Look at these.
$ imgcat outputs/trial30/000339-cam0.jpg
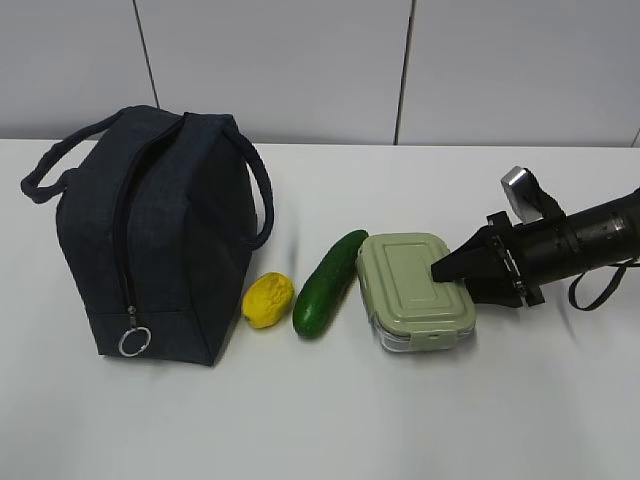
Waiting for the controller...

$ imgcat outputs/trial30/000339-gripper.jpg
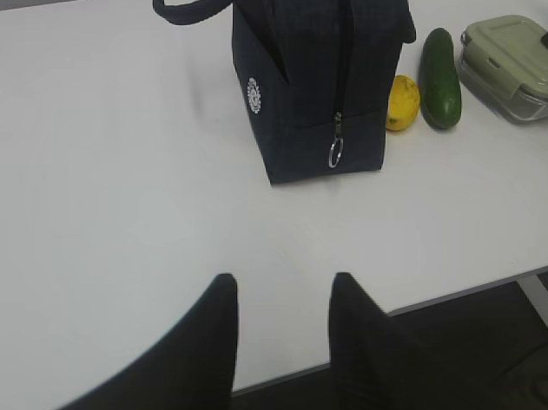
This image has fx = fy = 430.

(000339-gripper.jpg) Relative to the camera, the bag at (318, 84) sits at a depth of 324mm.
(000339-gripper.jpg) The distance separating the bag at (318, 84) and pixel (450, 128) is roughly 218mm.
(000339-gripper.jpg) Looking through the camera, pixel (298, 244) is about 381mm away.
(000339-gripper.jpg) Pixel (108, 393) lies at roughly 68mm from the camera.
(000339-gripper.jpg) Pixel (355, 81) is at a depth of 334mm.
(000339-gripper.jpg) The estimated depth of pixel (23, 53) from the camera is 525mm.
